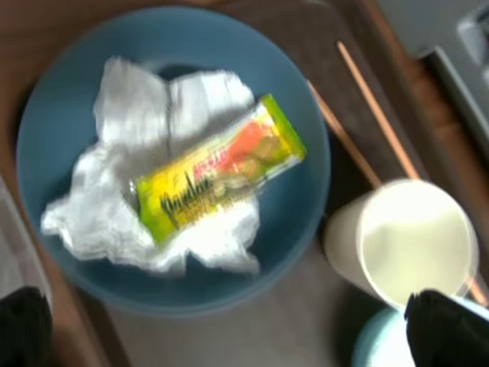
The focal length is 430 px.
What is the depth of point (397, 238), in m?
0.27
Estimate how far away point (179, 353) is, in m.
0.30
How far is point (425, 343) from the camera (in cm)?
9.5
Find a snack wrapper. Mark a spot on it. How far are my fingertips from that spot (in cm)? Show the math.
Where the fingertips would meet: pixel (224, 312), depth ≈ 9.5 cm
Snack wrapper: pixel (220, 172), depth ≈ 29.6 cm
Forward = object depth - fingertip depth = 29.6 - 9.5 = 20.1 cm
Right of the fingertips ≈ -0.5 cm
Down from the fingertips ≈ -2.6 cm
Distance = √(forward² + right² + down²) = √(20.1² + (-0.5)² + (-2.6)²) = 20.3 cm
